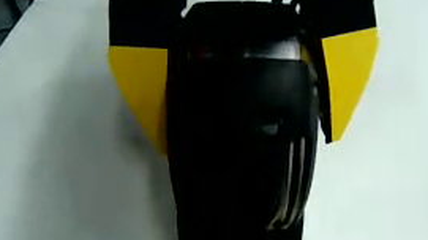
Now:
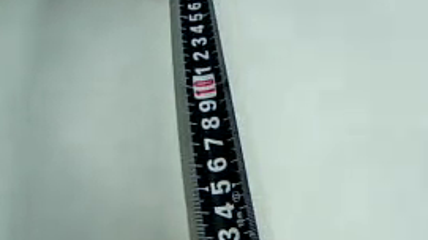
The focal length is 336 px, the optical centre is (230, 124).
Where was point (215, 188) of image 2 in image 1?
out of view
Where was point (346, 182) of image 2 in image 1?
out of view
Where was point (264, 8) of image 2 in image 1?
out of view
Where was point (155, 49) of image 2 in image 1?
out of view
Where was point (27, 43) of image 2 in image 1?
out of view
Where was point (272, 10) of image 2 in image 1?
out of view
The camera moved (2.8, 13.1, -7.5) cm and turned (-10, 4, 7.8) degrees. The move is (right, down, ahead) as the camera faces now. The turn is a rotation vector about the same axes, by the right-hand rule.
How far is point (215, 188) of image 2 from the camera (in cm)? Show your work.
In image 1: out of view, so can't triangulate
Estimated depth ≈ 13.3 cm
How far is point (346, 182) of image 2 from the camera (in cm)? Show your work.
In image 1: out of view, so can't triangulate
Estimated depth ≈ 14.4 cm
